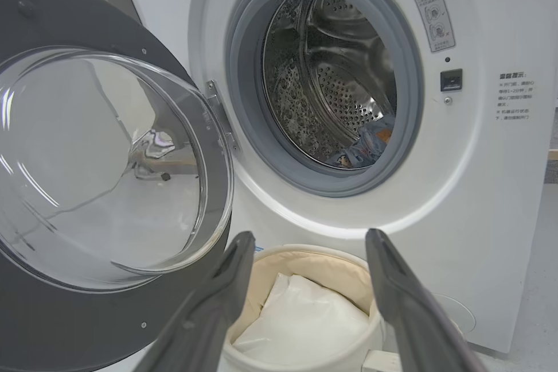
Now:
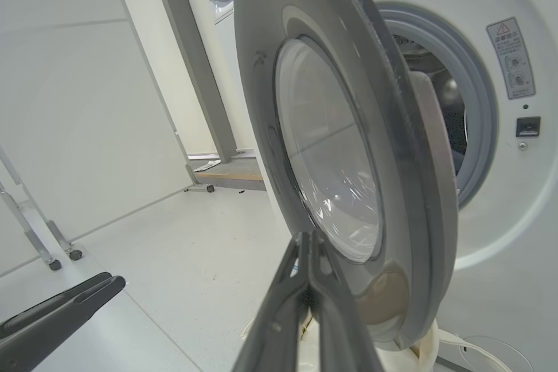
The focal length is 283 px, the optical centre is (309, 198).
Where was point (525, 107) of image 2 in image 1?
[447, 59]
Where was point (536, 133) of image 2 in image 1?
[459, 86]
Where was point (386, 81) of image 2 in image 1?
moved
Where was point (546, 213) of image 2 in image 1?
[473, 166]
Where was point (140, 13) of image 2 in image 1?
out of view
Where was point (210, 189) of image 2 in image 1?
[164, 178]
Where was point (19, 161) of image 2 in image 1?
out of view
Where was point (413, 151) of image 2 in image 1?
moved
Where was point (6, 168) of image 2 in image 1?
out of view
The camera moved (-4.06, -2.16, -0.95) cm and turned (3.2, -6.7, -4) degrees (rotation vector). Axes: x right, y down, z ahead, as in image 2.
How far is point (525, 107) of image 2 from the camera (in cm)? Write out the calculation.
Same point in image 1: (447, 59)
Lens distortion: too large to triangulate
Estimated depth ≈ 29.6 cm
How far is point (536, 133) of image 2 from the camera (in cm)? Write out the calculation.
Same point in image 1: (459, 86)
Lens distortion: too large to triangulate
Estimated depth ≈ 29.8 cm
